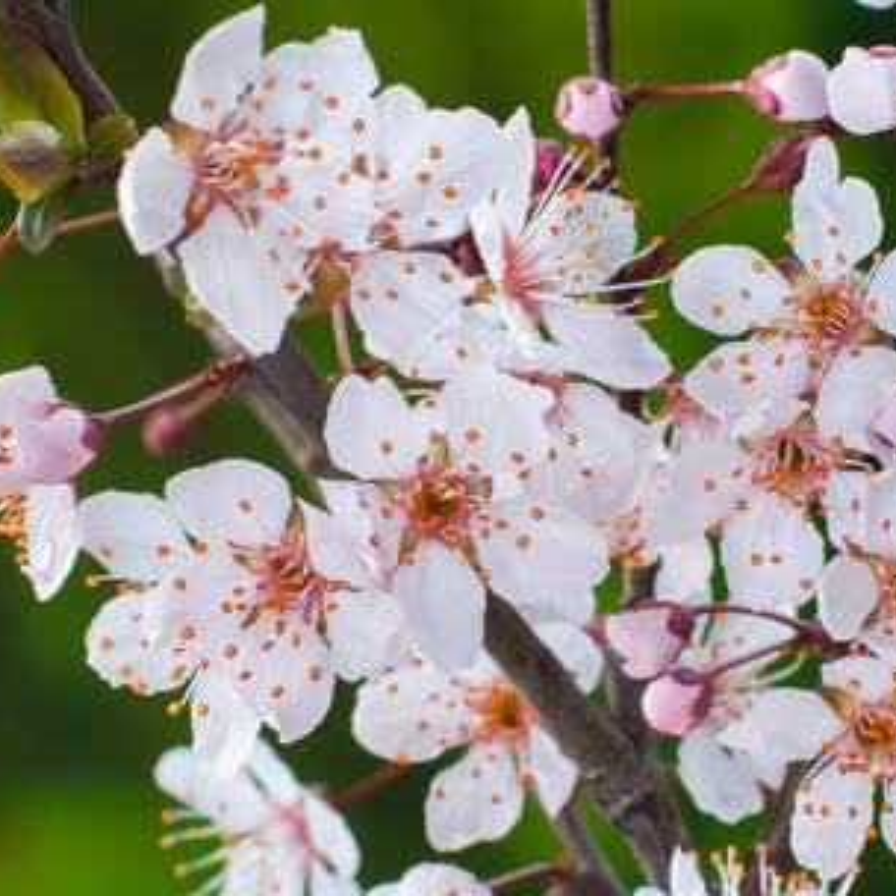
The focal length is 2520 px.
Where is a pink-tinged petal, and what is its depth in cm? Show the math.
Pixel: (243, 278)
Edge pixels: (204, 219), (281, 337)
Size in pixels = sqrt((281 - 204)^2 + (337 - 219)^2) = 141 px
Physical size: about 1.1 cm
Depth = focal length * physical size / size in pixels = 2520 * 1.1 / 141 = 19.7 cm
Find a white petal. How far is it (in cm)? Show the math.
Pixel: (832, 213)
Edge pixels: (820, 140), (841, 266)
Size in pixels = sqrt((841 - 820)^2 + (266 - 140)^2) = 128 px
Physical size: about 1.1 cm
Depth = focal length * physical size / size in pixels = 2520 * 1.1 / 128 = 21.7 cm
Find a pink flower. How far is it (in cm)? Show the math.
Pixel: (484, 732)
Edge pixels: (361, 744), (593, 685)
Size in pixels = sqrt((593 - 361)^2 + (744 - 685)^2) = 239 px
Physical size: about 2.3 cm
Depth = focal length * physical size / size in pixels = 2520 * 2.3 / 239 = 24.3 cm
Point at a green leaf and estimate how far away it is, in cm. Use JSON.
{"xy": [25, 81], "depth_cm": 19.0}
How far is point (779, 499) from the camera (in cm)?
21.8
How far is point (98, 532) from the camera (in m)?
0.205
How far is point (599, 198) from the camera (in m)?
0.215
